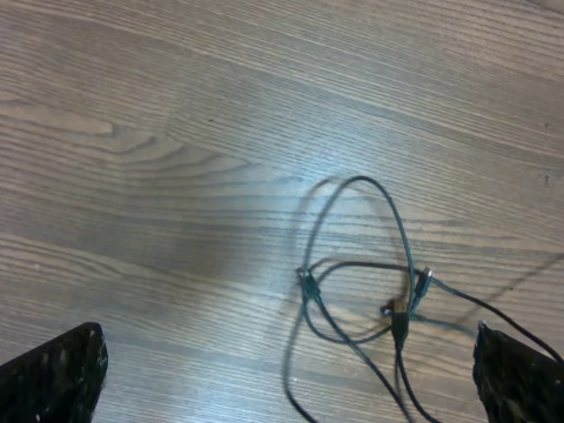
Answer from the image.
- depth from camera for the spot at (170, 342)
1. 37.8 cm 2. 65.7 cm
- 1.
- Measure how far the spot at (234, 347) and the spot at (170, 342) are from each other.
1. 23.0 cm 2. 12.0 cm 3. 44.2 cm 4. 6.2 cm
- 4.
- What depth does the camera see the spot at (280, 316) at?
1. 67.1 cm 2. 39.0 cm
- 2.
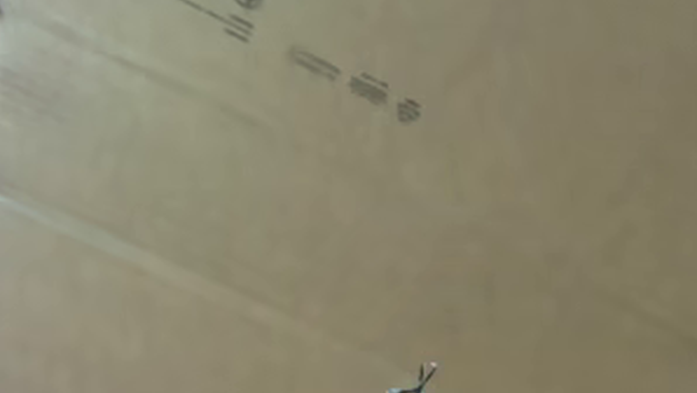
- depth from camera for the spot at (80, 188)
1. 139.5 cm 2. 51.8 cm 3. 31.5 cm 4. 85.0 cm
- 2.
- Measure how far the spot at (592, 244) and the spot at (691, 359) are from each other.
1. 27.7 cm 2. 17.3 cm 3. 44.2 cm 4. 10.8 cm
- 4.
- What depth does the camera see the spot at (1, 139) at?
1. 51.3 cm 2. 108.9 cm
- 1.
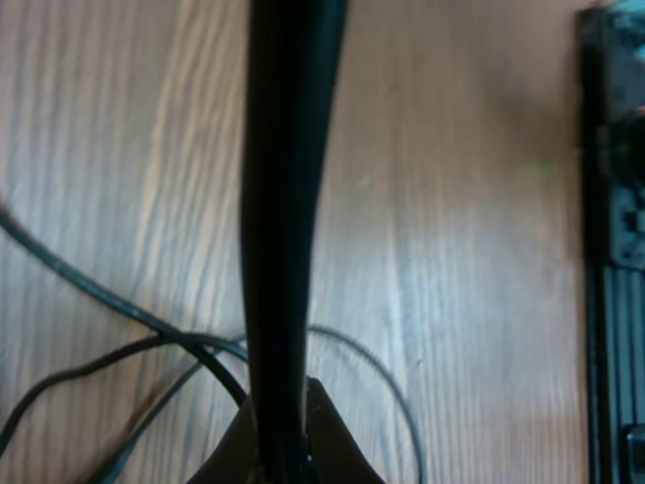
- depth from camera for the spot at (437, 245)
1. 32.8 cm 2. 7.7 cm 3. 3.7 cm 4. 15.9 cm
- 1.
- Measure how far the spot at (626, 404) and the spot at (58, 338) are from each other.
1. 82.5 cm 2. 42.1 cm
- 2.
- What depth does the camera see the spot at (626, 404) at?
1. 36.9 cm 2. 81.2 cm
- 1.
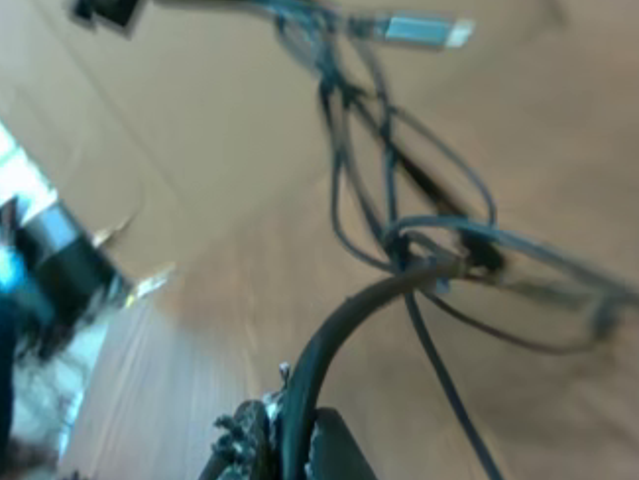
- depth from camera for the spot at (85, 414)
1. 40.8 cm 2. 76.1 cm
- 2.
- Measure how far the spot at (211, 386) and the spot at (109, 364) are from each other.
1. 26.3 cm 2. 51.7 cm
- 1.
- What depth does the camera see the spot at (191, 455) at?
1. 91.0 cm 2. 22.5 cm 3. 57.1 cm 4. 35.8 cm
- 3.
